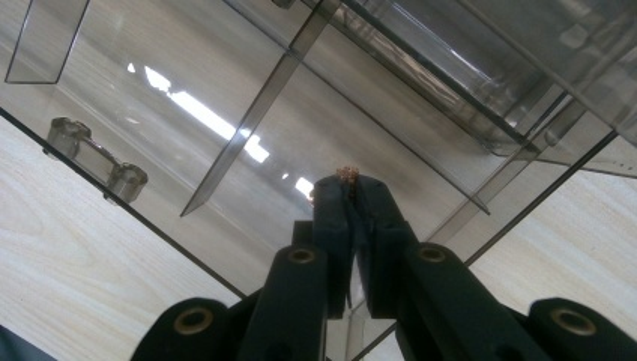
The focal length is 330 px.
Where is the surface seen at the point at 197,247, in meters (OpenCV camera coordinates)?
(-0.039, 0.022, 0.107)

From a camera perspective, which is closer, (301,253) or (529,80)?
(301,253)

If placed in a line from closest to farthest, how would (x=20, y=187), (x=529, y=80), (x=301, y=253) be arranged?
(x=301, y=253) → (x=529, y=80) → (x=20, y=187)

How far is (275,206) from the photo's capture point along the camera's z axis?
0.485ft

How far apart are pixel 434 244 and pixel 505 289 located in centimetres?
9.8

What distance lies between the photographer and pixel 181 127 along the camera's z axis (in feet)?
0.478

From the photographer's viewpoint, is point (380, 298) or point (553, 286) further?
point (553, 286)

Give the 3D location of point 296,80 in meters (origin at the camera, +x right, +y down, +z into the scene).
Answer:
(-0.009, -0.042, 0.137)

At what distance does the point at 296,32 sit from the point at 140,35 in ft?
0.224

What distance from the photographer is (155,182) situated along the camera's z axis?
152 millimetres

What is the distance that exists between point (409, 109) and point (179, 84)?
99mm

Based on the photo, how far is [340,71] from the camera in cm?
13.5

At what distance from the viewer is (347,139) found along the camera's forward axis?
5.49 inches

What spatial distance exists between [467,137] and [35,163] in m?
0.199

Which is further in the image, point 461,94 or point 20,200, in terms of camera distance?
point 20,200

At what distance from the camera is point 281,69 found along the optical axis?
0.449 ft

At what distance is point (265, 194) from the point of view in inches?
5.80

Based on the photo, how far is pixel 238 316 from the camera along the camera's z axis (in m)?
0.061

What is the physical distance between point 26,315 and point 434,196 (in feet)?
0.704

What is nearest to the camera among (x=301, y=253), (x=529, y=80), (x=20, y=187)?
(x=301, y=253)

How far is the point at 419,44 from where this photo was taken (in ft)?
0.430

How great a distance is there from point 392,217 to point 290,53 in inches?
3.45

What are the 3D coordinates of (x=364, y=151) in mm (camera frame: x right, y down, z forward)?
(20, -12, 140)
